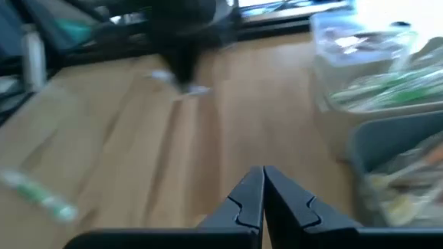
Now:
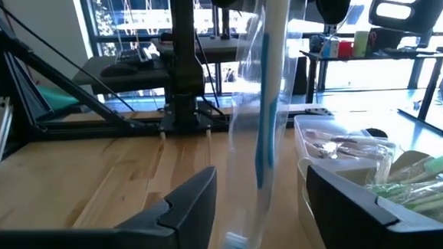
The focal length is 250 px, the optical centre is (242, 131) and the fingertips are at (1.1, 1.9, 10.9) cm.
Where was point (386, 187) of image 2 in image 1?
[401, 75]
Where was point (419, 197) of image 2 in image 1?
[432, 80]
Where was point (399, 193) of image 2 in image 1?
[412, 79]
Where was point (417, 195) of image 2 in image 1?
[429, 79]
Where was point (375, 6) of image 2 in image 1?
out of view
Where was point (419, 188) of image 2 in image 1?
[433, 72]
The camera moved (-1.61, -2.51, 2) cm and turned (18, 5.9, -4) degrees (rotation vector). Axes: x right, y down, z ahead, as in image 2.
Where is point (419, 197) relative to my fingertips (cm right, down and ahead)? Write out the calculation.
Same point in image 1: (432, 80)
Lens distortion: small
With the camera's turn undone = (432, 80) rotated by (-18, -5.9, 4) degrees = (393, 172)
Shift in x = 393 − 419 = -26 px
Pixels from centre = 393 − 242 = 151 px
Depth = (focal length × move right − pixels from centre × move ahead) ÷ shift = (250 × (-1.61) − 151 × 2) ÷ (-26) = (-402.5 − 302) ÷ (-26) = -704.5 ÷ (-26) = 27.1 cm
Right of the camera ≈ 19.4 cm
Down from the camera ≈ 7.2 cm
From the fingertips = (right, down, depth) − fingertips = (19.4, 7.2, 27.1) − (1.1, 1.9, 10.9) = (18.3, 5.3, 16.2) cm
If I closed now, would that point be between the fingertips? no
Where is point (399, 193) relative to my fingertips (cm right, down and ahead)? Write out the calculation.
Same point in image 1: (412, 79)
Lens distortion: small
With the camera's turn undone = (412, 79) rotated by (-18, -5.9, 4) degrees = (376, 169)
Shift in y = 169 − 193 = -24 px
Pixels from centre = 169 − 131 = 38 px
Depth = (focal length × move down − pixels from centre × move ahead) ÷ shift = (250 × (-2.51) − 38 × 2) ÷ (-24) = (-627.5 − 76) ÷ (-24) = -703.5 ÷ (-24) = 29.3 cm
Right of the camera = (x − centre x) × depth ÷ focal length = (399 − 242) × 29.3 ÷ 250 = 18.4 cm
Down from the camera = (y − centre y) × depth ÷ focal length = (193 − 131) × 29.3 ÷ 250 = 7.3 cm
From the fingertips = (right, down, depth) − fingertips = (18.4, 7.3, 29.3) − (1.1, 1.9, 10.9) = (17.3, 5.4, 18.4) cm
If I closed now, would that point be between the fingertips? no
